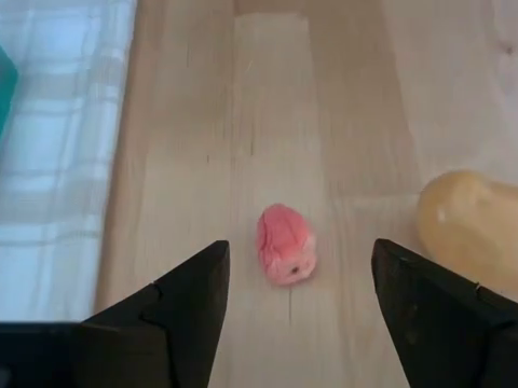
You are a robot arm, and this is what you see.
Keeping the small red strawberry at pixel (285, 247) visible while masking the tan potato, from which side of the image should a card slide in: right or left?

right

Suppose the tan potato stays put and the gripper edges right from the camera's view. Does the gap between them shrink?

yes

